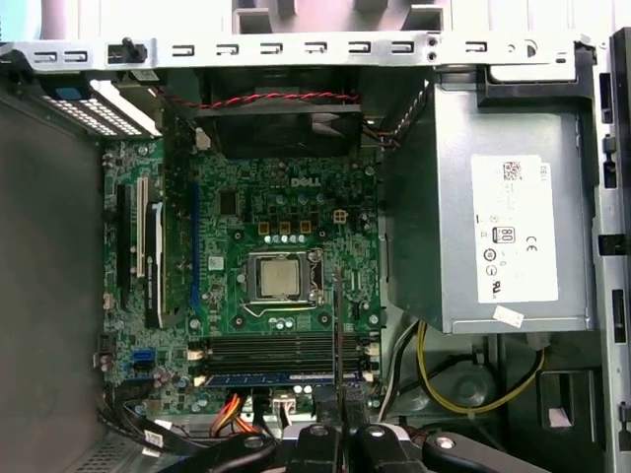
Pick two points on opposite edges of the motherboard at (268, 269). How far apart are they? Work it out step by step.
Actual size ≈ 24.2 cm
Edges: (105, 263), (378, 274)
Size in pixels = √((378 - 105)² + (274 - 263)²) = 273 px
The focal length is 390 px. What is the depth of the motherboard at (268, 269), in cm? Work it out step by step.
Depth = focal length · actual size / size in pixels = 390 · 24.2 / 273 = 34.6 cm
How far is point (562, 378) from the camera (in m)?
0.206
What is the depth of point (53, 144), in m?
0.289
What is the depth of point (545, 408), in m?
0.205
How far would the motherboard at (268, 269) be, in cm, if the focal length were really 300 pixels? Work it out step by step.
Depth = focal length · actual size / size in pixels = 300 · 24.2 / 273 = 26.6 cm
